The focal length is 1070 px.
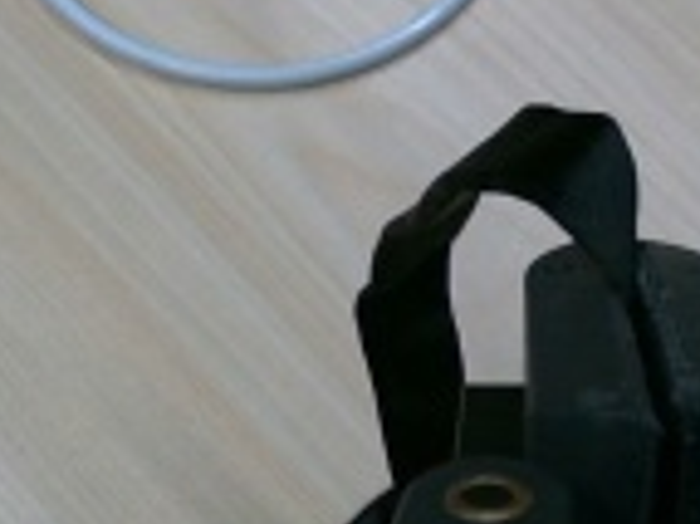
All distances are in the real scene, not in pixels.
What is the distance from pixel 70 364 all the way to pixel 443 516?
0.644ft

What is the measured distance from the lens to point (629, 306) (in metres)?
0.101

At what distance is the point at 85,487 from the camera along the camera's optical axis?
0.806 feet

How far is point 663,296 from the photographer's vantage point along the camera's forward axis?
99 mm

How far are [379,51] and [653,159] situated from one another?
0.075 meters

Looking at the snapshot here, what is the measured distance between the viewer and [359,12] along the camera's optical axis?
283 mm

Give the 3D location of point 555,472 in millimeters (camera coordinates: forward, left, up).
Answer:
(79, -16, -16)

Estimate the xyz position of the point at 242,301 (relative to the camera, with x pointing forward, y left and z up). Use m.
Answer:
(0.258, 0.024, -0.009)

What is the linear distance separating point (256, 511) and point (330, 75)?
108 mm

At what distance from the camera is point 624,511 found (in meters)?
0.078

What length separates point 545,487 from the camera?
7.3 cm

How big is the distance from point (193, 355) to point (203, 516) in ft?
0.121

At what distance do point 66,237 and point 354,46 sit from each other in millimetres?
85

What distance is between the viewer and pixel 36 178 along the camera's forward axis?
271 millimetres

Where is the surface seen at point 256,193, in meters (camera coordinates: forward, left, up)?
(0.267, 0.021, 0.017)

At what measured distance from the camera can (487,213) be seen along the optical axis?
0.262 m

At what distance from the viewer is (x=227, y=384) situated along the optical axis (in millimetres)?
252

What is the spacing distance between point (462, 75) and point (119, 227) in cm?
9.3
